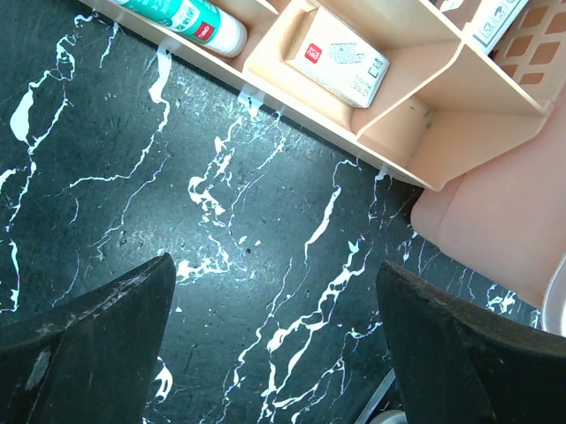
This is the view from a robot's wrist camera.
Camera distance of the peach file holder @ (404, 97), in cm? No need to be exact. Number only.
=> 21
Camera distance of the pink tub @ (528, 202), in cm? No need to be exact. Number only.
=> 22
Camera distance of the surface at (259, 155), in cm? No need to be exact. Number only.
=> 25
